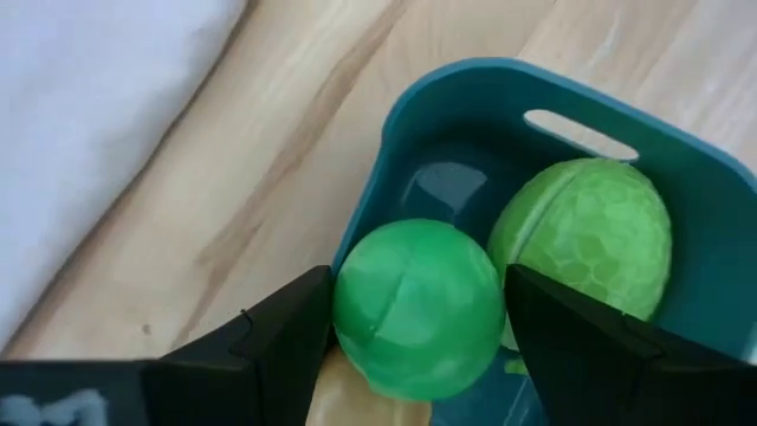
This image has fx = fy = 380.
With a dark bar growing down from the image's top, would the green ball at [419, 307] stay uncovered longer than the shallow teal plastic tupperware?
[a] no [b] yes
[b]
If the rule is 'grab the green ball unless it is farther from the camera than the shallow teal plastic tupperware', should the green ball be grabbed?
[a] yes [b] no
[a]
